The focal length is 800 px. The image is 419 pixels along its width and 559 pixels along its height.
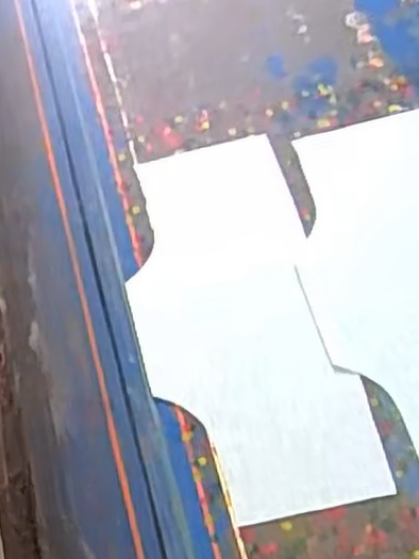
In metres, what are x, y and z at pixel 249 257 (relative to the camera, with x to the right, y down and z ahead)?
(0.027, -0.014, 0.583)

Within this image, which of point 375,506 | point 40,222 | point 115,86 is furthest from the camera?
point 115,86

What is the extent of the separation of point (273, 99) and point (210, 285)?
0.578ft

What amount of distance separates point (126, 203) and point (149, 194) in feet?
0.062

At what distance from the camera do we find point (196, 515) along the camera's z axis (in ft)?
1.600

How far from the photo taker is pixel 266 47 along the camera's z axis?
2.288 ft

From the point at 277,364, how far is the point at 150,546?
0.488ft

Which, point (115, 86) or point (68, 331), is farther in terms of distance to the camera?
point (115, 86)

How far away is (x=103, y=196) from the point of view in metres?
0.616

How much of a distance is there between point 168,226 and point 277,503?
0.726 ft

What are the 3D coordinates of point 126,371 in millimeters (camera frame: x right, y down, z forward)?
(-56, 62, 538)

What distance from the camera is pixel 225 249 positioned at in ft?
1.937

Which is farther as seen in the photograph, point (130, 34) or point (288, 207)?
point (130, 34)

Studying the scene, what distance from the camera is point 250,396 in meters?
0.528

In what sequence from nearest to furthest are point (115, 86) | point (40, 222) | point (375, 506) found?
1. point (375, 506)
2. point (40, 222)
3. point (115, 86)

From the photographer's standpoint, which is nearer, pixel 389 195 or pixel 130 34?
pixel 389 195

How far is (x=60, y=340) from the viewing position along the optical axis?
531 millimetres

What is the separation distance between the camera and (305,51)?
0.699m

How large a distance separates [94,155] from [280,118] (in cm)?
14.7

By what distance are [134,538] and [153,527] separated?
0.55 inches

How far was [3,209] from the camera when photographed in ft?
2.011

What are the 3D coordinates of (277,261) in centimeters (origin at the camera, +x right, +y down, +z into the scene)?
(4.7, -1.1, 58.1)

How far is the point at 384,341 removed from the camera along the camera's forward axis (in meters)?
0.553
